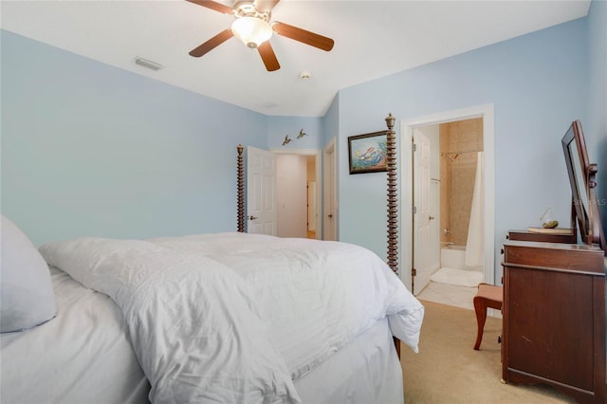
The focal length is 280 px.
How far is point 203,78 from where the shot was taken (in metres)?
3.36

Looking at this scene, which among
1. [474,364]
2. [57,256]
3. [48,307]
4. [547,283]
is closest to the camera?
[48,307]

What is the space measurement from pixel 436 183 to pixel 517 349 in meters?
3.10

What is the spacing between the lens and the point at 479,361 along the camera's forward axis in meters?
1.93

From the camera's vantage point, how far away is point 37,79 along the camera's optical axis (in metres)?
2.58

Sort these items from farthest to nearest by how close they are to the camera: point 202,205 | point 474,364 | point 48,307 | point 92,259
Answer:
point 202,205
point 474,364
point 92,259
point 48,307

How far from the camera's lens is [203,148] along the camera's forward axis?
3863mm

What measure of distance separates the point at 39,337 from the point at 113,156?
2.94 metres

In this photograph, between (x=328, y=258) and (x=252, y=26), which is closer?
(x=328, y=258)

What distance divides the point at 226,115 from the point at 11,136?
232 centimetres

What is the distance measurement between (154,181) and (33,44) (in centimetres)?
159

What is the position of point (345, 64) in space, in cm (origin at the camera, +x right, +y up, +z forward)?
(46, 149, 302)

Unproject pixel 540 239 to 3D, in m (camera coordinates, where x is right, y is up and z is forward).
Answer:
(1.79, -0.28, 2.11)

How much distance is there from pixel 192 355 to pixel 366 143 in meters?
3.18

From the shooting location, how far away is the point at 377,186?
134 inches

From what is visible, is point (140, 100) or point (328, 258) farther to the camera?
point (140, 100)

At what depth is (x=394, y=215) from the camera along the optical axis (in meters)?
2.03

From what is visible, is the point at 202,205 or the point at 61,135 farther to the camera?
the point at 202,205

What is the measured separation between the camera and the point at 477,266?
4.37 meters

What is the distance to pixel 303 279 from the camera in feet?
3.77

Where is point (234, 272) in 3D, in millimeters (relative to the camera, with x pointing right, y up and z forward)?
(-231, -237, 936)

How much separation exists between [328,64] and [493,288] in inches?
104

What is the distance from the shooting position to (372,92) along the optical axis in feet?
11.3
